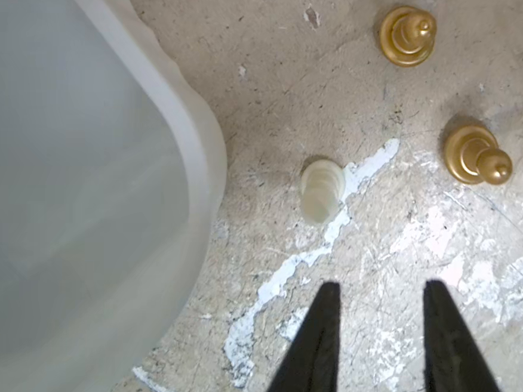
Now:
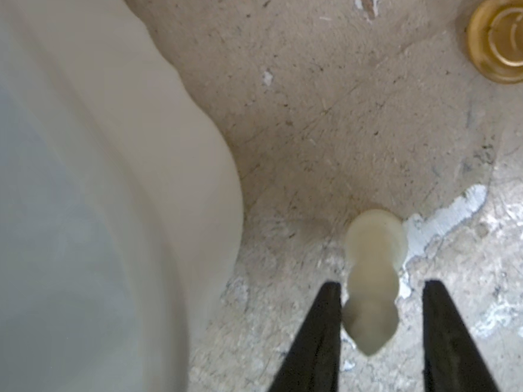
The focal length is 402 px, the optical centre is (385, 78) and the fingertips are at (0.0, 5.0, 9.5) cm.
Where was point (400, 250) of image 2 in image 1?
[341, 189]
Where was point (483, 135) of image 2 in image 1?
[395, 104]
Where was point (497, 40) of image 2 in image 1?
[397, 37]
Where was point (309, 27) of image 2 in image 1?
[272, 34]
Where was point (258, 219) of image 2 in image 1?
[236, 174]
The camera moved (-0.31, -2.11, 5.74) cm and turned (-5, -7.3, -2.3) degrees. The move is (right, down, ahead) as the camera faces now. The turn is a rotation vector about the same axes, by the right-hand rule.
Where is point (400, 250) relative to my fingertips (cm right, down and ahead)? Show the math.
Same point in image 1: (341, 189)
Lens distortion: small
With the camera's turn undone = (341, 189) rotated by (5, 7.3, 2.3) degrees = (389, 151)
Parallax in y = 151 - 250 = -99 px
Pixels from centre = 151 - 78 = 73 px
Depth = (focal length × move down - pixels from centre × move ahead) / parallax = (402 × (-2.11) - 73 × 5.74) / (-99) = (-848.22 - 419.02) / (-99) = -1267.24 / (-99) = 12.8 cm
Right of the camera ≈ 0.5 cm
Down from the camera ≈ 5.1 cm
Offset = (right, down, depth) - fingertips = (0.5, 5.1, 12.8) - (0.0, 5.0, 9.5) = (0.5, 0.1, 3.3) cm
If I closed now, would that point be between the fingertips? no
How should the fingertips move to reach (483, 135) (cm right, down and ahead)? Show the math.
Same point in image 1: (395, 104)
Lens distortion: small
With the camera's turn undone = (395, 104) rotated by (5, 7.3, 2.3) degrees = (446, 70)
Parallax in y = 70 - 135 = -65 px
Pixels from centre = 70 - 78 = -8 px
Depth = (focal length × move down - pixels from centre × move ahead) / parallax = (402 × (-2.11) - (-8) × 5.74) / (-65) = (-848.22 - (-45.92)) / (-65) = -802.3 / (-65) = 12.3 cm
Right of the camera = (x - centre x) × depth / focal length = (483 - 385) × 12.3 / 402 = 3.0 cm
Down from the camera = (y - centre y) × depth / focal length = (135 - 78) × 12.3 / 402 = 1.7 cm
Offset = (right, down, depth) - fingertips = (3.0, 1.7, 12.3) - (0.0, 5.0, 9.5) = (3.0, -3.3, 2.8) cm
If I closed now, would that point be between the fingertips? no
